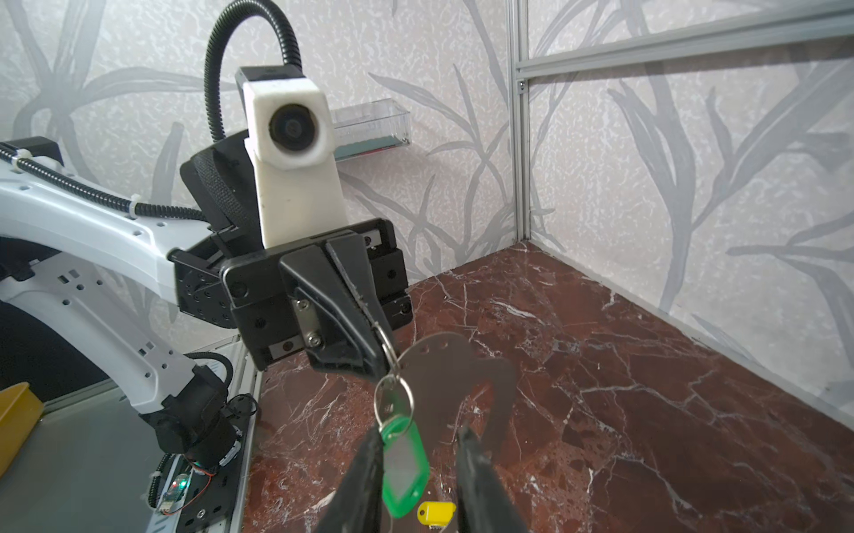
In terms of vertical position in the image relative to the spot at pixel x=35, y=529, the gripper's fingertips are further up.
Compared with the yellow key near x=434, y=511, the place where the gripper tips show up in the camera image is higher.
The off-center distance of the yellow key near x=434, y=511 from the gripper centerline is 2.4 cm right.
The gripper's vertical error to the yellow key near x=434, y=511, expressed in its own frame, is 31.2 cm down.
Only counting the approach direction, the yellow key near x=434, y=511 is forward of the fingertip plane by 13.4 cm.
